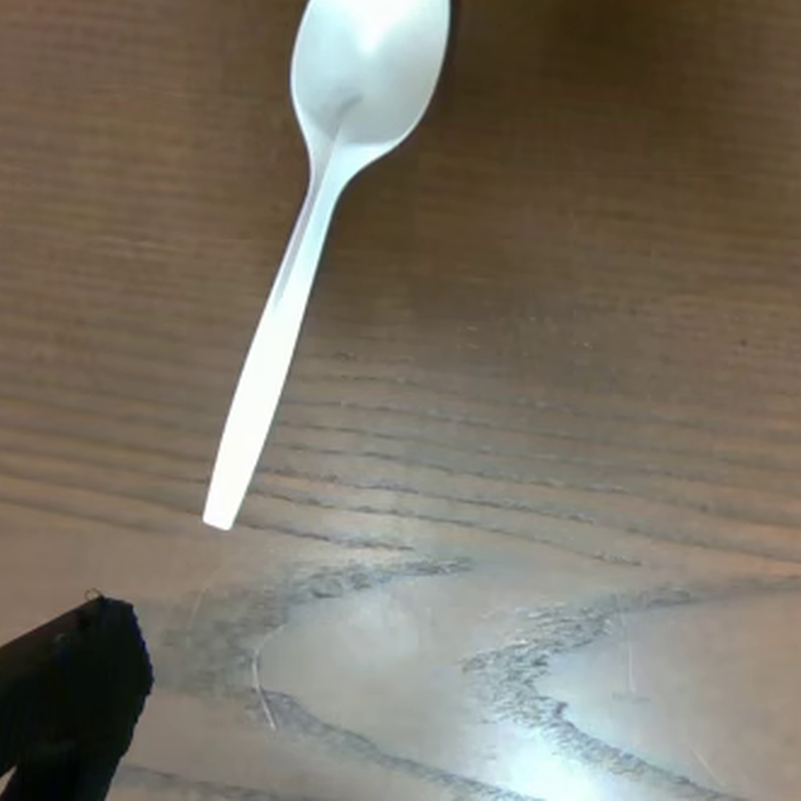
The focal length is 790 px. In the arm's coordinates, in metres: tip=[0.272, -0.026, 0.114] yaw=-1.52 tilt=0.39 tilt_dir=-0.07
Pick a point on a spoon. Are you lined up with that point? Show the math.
Spoon: at (369, 49)
Where the gripper would land: (475, 454)
Error right in the image ≈ -0.030 m
Error up in the image ≈ 0.109 m
Image right, in the arm's axes = (cos(yaw), sin(yaw)) = (cos(-1.52), sin(-1.52)) = (0.051, -0.999)
Image up, in the arm's axes = (-sin(yaw), cos(yaw)) = (0.999, 0.051)
Move = error right · image right + error up · image up = -0.030 · (0.051, -0.999) + 0.109 · (0.999, 0.051) = (0.107, 0.036) m
New position = tip + move = (0.272, -0.026) + (0.107, 0.036) = (0.379, 0.010) m
Distance to move = √(0.107² + 0.036²) = 0.113 m
Lined up (within 0.02 m)? 0.113 ≥ 0.02, so no
